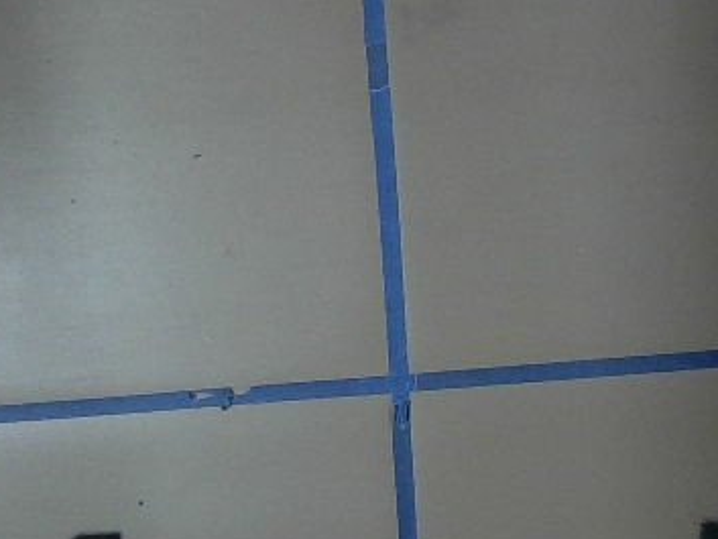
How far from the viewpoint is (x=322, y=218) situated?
0.478 meters

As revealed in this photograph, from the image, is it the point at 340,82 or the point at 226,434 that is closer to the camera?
the point at 340,82

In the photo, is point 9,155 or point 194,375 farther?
point 194,375

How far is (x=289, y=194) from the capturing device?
0.475 m

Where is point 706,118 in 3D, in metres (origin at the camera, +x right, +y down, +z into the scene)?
(0.173, -0.075, 0.467)

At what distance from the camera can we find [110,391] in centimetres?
50.3

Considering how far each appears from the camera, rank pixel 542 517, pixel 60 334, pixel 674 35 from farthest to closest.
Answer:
pixel 542 517
pixel 60 334
pixel 674 35

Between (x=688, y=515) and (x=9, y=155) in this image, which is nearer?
(x=9, y=155)

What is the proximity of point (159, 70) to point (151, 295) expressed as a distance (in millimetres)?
117

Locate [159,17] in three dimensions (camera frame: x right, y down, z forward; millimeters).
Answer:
(-97, -123, 449)

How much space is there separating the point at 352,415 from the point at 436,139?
0.508ft

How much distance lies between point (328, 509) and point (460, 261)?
0.157 metres

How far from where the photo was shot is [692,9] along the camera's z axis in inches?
17.79

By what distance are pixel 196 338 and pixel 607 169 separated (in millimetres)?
228

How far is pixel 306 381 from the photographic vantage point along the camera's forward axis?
50.3 centimetres

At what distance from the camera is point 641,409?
51.1cm

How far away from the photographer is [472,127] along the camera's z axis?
466 millimetres

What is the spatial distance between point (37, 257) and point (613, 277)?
11.68 inches

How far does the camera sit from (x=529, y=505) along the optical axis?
0.526 metres

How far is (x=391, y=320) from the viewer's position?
0.495 meters

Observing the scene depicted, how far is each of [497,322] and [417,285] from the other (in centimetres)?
4.6

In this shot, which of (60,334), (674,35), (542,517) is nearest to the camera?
(674,35)

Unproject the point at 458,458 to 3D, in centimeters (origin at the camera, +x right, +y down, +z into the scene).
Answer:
(5.4, 10.2, 51.8)
